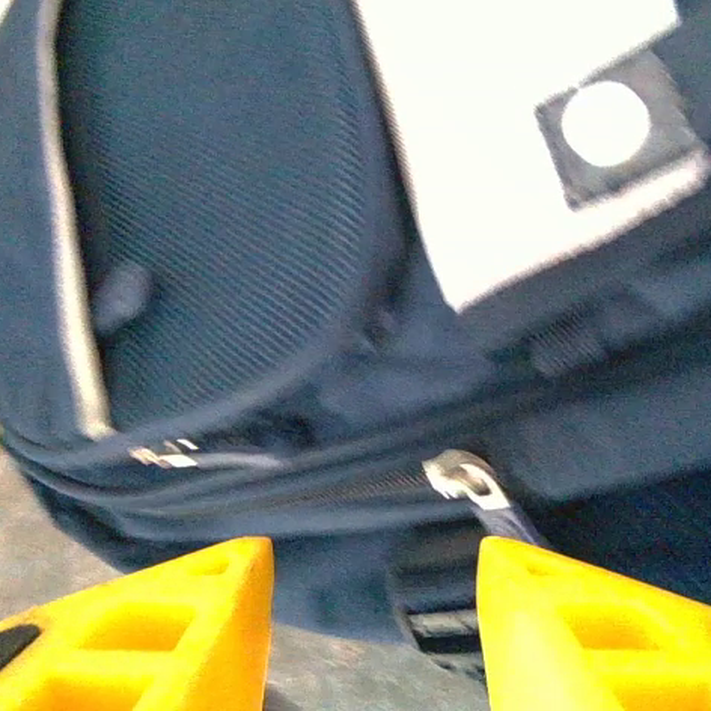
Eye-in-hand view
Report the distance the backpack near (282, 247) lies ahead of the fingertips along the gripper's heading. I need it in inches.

~2.8 inches

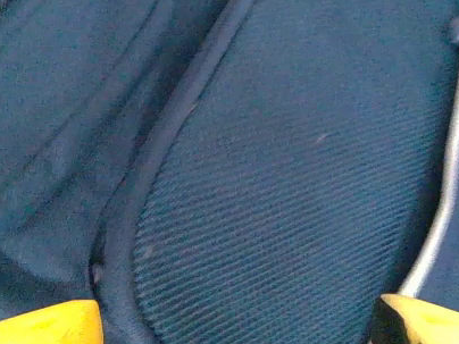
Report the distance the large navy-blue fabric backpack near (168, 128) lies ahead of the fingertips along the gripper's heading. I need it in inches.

~2.1 inches

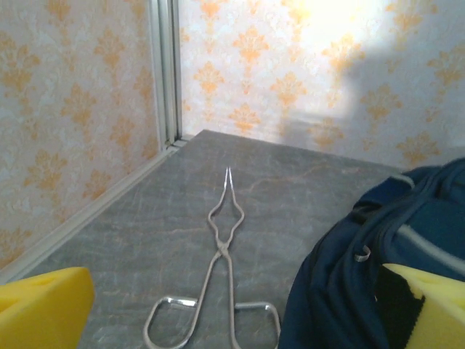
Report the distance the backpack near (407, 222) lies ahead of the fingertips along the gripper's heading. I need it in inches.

~3.7 inches

